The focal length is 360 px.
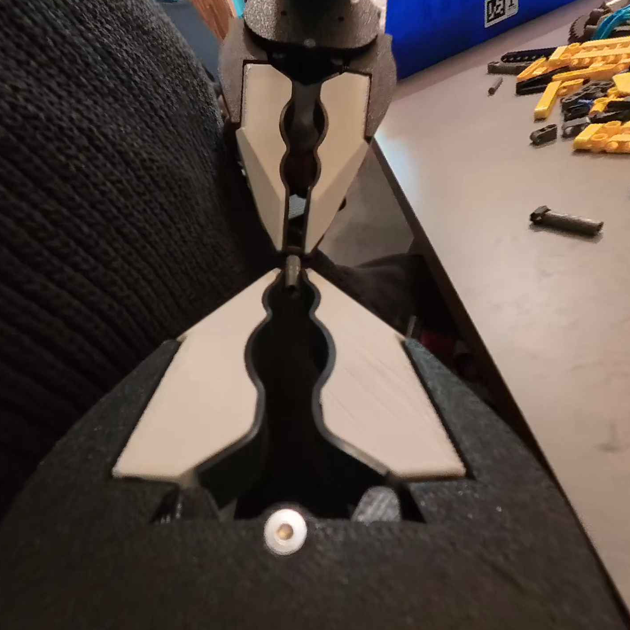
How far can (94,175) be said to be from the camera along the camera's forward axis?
108 millimetres

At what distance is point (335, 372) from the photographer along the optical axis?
8.6cm

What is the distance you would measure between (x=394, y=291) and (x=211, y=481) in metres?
0.335

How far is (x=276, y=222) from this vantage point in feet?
0.518

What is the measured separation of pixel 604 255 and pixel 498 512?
0.162 metres

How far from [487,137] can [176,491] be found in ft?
1.072

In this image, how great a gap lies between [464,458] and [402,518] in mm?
16

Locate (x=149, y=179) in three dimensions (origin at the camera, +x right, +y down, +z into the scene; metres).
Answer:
(-0.061, -0.050, 0.126)

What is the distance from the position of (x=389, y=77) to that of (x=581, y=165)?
0.434 feet

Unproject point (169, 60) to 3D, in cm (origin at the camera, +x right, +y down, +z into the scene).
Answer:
(-6.4, -11.2, 15.0)

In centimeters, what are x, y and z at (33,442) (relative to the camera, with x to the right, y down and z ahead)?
(-8.0, 3.6, 9.7)

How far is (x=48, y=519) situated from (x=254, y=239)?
146mm

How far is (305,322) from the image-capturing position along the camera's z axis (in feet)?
0.580

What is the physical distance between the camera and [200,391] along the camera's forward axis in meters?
0.079

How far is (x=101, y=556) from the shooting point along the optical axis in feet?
0.160

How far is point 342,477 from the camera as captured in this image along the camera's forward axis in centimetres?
7.4

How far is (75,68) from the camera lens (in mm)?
110

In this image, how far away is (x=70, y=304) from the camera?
0.100 meters
